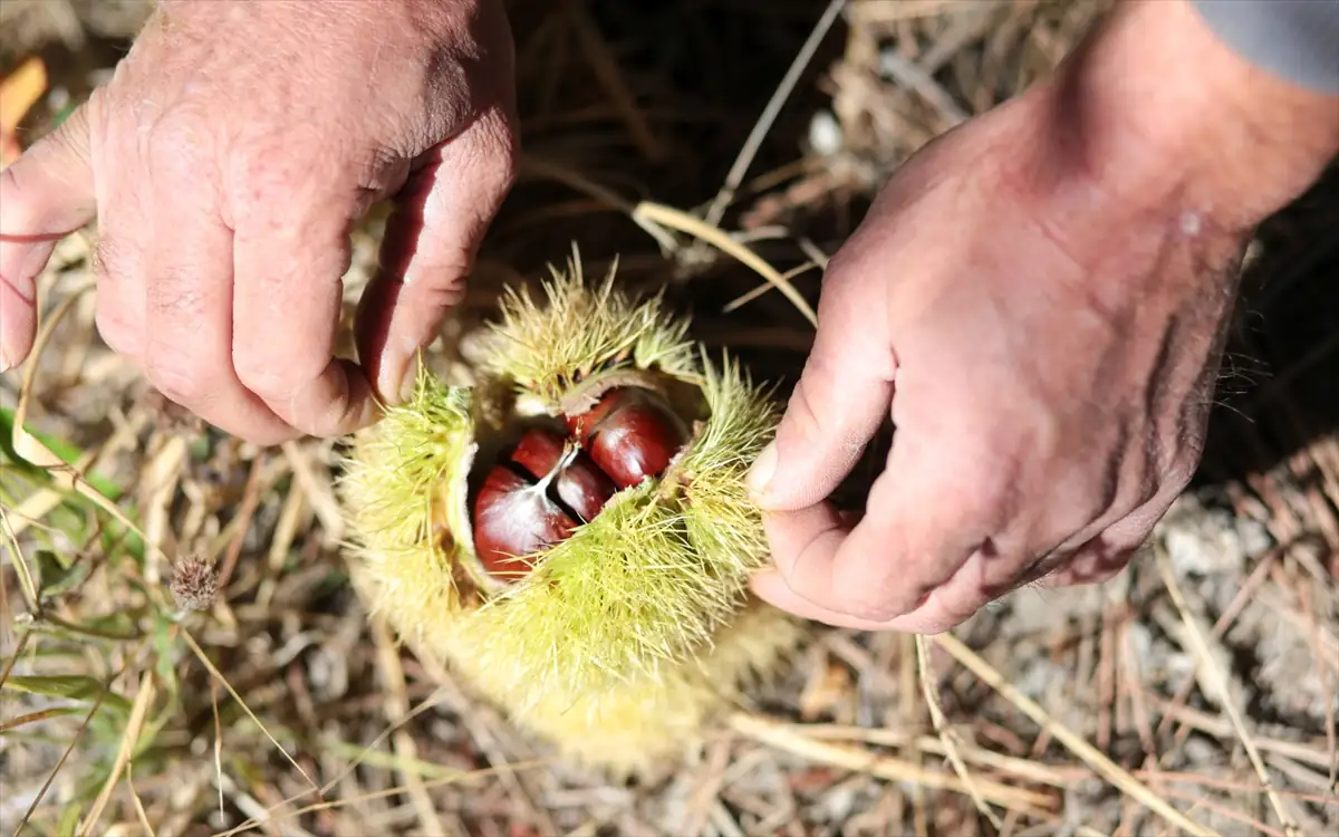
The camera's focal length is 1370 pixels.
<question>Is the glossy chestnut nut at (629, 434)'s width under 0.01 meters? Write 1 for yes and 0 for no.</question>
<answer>0</answer>
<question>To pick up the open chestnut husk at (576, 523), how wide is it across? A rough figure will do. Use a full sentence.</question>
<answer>The breadth of the open chestnut husk at (576, 523) is about 0.10 meters.</answer>
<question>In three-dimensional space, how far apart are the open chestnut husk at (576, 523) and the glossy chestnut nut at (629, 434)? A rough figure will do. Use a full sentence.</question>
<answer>distance from the open chestnut husk at (576, 523) to the glossy chestnut nut at (629, 434) is roughly 0.02 meters</answer>
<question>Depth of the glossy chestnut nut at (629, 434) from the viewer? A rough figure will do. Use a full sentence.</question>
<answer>Seen from the camera, the glossy chestnut nut at (629, 434) lies at a depth of 0.29 meters.</answer>
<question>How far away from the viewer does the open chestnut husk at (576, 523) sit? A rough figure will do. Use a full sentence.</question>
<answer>Along the camera's viewing axis, the open chestnut husk at (576, 523) is 0.29 meters out.</answer>
